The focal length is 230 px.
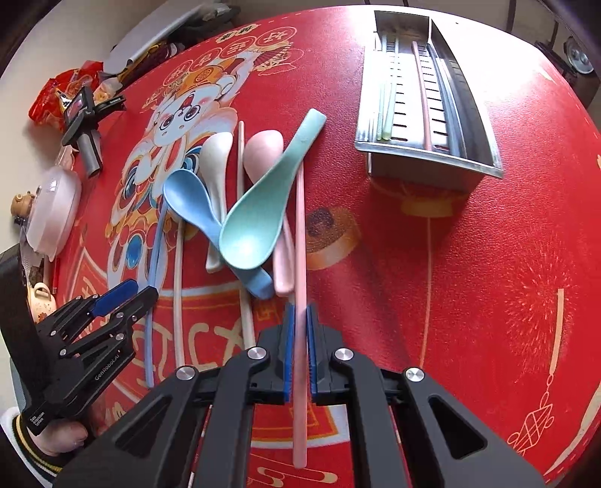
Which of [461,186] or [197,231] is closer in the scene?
[461,186]

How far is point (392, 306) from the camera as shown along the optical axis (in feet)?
0.443

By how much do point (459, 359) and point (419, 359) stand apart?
0.100 feet

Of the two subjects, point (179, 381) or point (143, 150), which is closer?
point (179, 381)

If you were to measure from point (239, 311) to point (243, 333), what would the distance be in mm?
18

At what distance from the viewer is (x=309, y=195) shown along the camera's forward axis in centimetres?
16.9

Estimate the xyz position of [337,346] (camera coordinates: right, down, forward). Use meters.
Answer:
(0.016, 0.040, 0.089)

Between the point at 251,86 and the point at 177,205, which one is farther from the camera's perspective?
the point at 251,86

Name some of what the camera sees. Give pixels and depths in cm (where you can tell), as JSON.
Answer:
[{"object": "pink spoon", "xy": [263, 150], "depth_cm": 17.0}, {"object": "pink chopstick", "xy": [299, 233], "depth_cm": 14.5}, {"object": "blue spoon", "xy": [195, 203], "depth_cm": 18.5}, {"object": "green spoon", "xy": [263, 210], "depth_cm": 15.5}, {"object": "cream spoon", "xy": [215, 161], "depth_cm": 18.6}, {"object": "steel utensil tray", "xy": [484, 124]}]

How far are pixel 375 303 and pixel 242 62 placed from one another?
36.0cm

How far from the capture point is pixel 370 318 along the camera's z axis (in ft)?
0.449

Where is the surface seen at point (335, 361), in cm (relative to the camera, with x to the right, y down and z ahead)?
(1.4, 4.1, 7.7)

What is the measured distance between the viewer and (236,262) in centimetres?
14.2

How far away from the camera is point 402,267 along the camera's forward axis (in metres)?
0.139

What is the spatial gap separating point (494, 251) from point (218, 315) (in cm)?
21.1

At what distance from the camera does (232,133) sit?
0.210 m

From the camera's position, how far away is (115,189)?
26.5 cm

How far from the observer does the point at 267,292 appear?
152 mm
